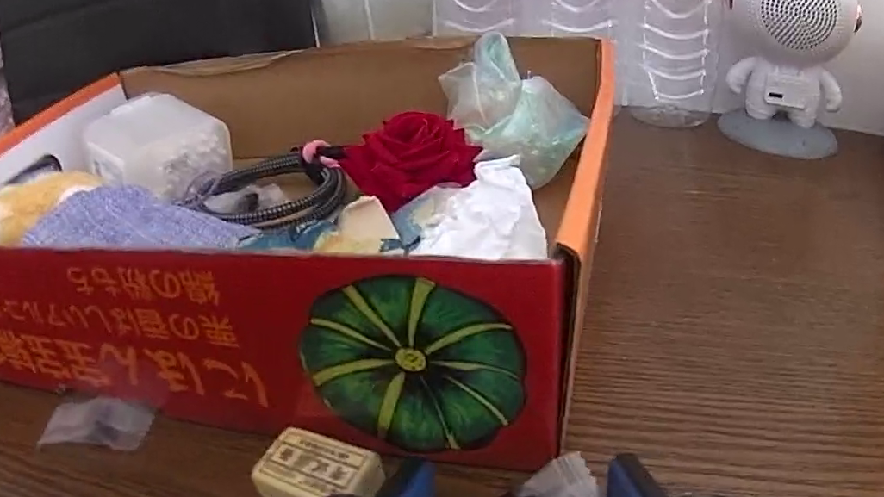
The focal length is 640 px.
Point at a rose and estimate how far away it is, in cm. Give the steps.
Position in the image: (416, 152)
Endpoints: (352, 179), (465, 136)
Size in pixels = √((465 - 352)² + (179 - 136)²) = 121 px
Physical size ≈ 5.3 cm
Distance = focal length · physical size / size in pixels = 640 · 5.3 / 121 = 28.0 cm
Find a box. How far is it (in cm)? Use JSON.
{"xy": [201, 336], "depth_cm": 16.2}
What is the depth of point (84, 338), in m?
0.174
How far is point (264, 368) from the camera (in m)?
0.166
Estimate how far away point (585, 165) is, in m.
0.170
